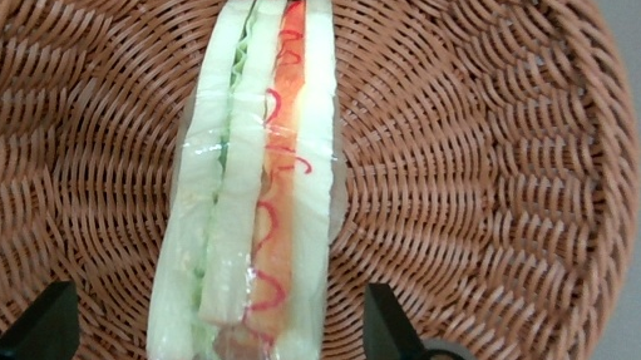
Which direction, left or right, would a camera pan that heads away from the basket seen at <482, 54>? left
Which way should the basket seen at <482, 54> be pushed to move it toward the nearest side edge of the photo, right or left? right
